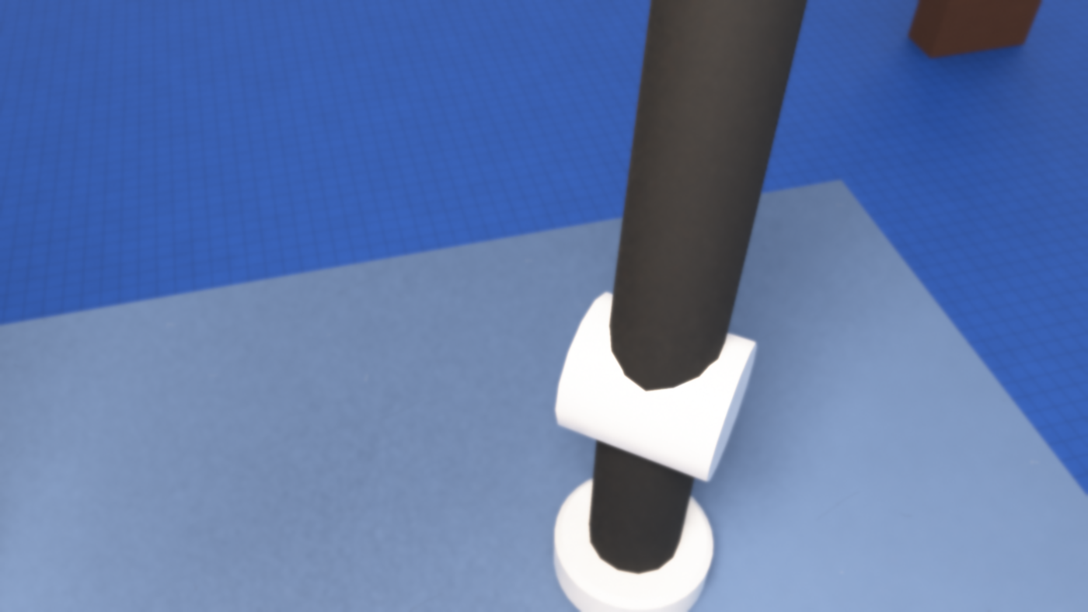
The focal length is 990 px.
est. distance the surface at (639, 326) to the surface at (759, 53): 6 in
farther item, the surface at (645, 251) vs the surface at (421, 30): the surface at (421, 30)
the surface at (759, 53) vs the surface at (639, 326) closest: the surface at (759, 53)
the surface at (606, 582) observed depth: 23 in
